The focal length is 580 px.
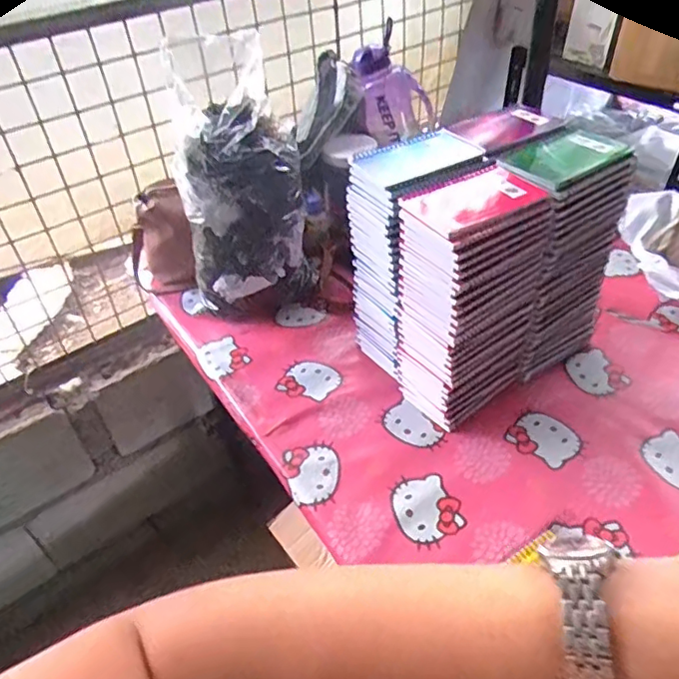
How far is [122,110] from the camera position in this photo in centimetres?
95.3

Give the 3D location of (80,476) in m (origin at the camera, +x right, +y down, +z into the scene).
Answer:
(-0.509, 0.270, 1.134)

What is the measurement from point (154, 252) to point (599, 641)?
0.924 m

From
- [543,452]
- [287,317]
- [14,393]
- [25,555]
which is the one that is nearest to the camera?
[543,452]

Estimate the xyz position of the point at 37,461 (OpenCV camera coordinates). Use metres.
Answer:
(-0.561, 0.227, 1.073)

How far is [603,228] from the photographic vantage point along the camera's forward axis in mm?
672

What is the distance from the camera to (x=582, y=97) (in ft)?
5.327

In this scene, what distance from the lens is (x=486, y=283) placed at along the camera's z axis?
0.595 metres

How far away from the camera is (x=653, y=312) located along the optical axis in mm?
847

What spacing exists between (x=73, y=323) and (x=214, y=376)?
5.698 ft

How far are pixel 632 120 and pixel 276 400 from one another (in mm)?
1325

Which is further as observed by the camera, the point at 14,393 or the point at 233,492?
the point at 233,492

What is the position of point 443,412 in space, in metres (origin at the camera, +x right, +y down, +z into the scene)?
(0.129, 0.090, 0.712)

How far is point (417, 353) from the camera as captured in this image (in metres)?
0.713

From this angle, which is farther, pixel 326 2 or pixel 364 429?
pixel 326 2

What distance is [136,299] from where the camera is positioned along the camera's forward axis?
112.5cm

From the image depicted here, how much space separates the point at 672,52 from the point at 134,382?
1.149 metres

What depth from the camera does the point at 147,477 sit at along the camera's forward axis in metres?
1.277

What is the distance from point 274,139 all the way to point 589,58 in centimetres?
73.6

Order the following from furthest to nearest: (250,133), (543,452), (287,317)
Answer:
(287,317) > (250,133) > (543,452)

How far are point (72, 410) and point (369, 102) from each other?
818 mm

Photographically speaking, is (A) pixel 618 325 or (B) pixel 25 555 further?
(B) pixel 25 555

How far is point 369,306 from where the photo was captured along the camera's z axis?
77.2cm
